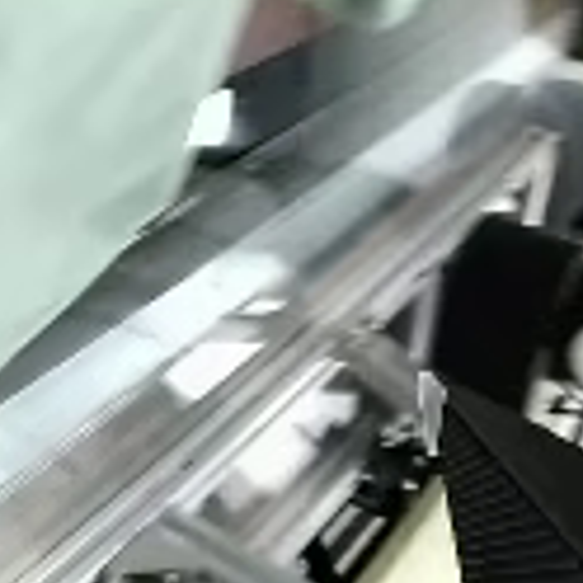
what is distance of the spot at (7, 543) to the camera
(1) 0.42 m
(2) 0.25 m
1
Based on this photo, what's the distance between the spot at (96, 218) and the spot at (7, 543)?
(1) 0.26 m
(2) 0.03 m
(3) 0.13 m
(4) 0.06 m
3
Which has the larger distance to the camera, the spot at (223, 430) or the spot at (190, 101)?
(1) the spot at (190, 101)
(2) the spot at (223, 430)
2
From the viewpoint of this shot, is the spot at (171, 434) under 0.86 m away?
(1) Yes
(2) No
1
Where along the depth axis is the spot at (96, 218), counting from the camera?
(1) 0.39 m
(2) 0.94 m
(3) 0.61 m
(4) 1.47 m
1
Depth to the spot at (369, 115), please.
(1) 0.33 m
(2) 0.61 m
2
